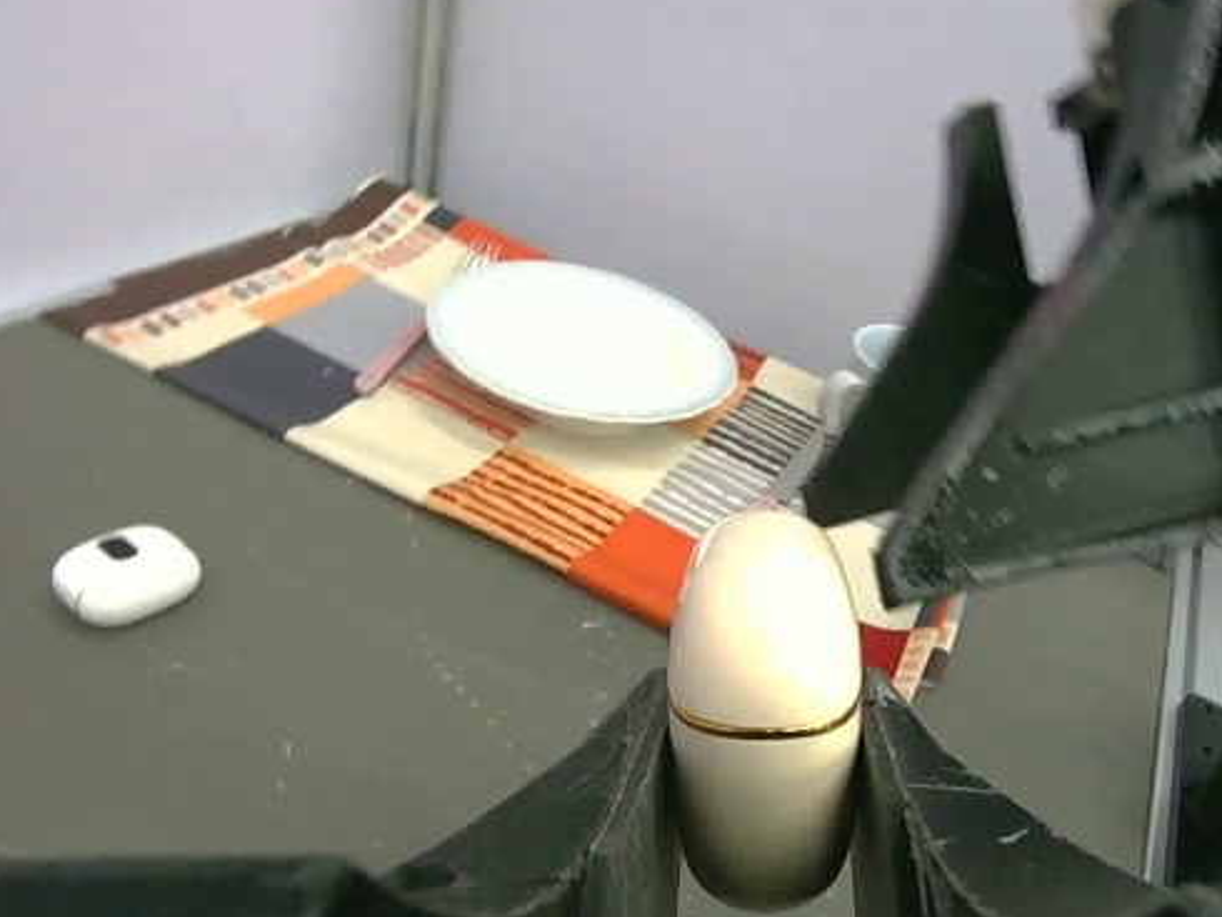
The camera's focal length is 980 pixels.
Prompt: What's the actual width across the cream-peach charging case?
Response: 2.3 cm

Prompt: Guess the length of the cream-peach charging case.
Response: 5.0 cm

